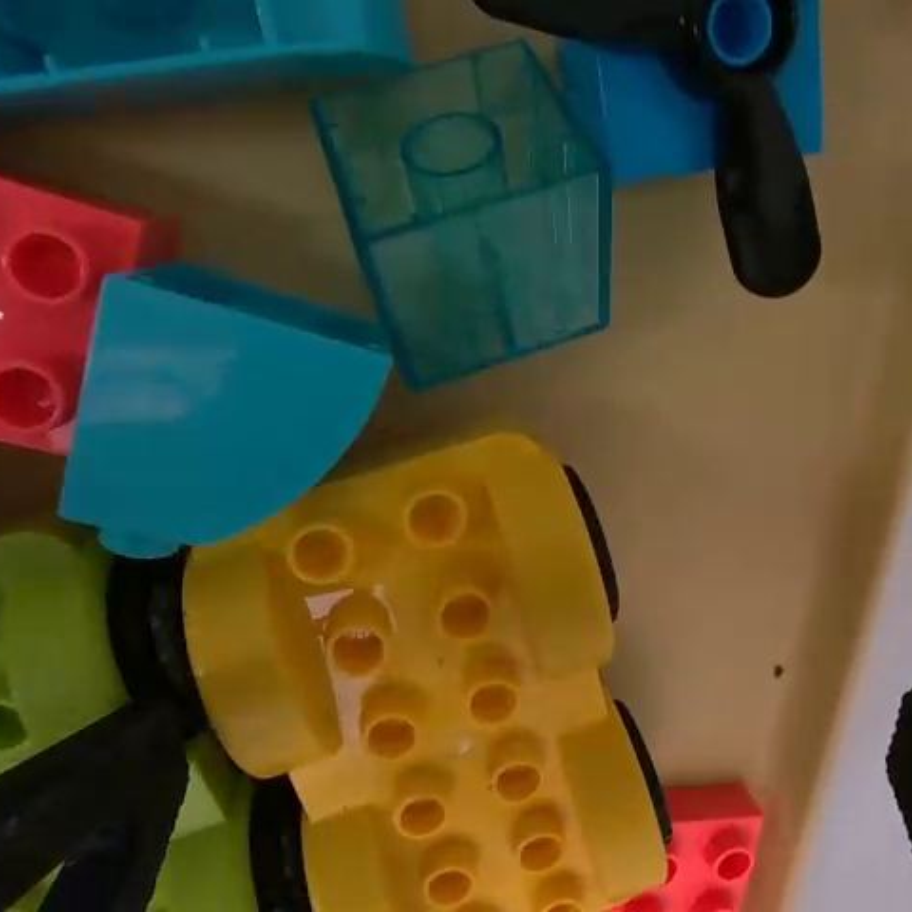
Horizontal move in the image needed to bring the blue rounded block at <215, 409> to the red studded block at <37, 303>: left.
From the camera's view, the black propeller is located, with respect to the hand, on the right.
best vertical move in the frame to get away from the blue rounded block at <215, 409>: down
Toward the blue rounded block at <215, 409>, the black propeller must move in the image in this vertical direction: down.
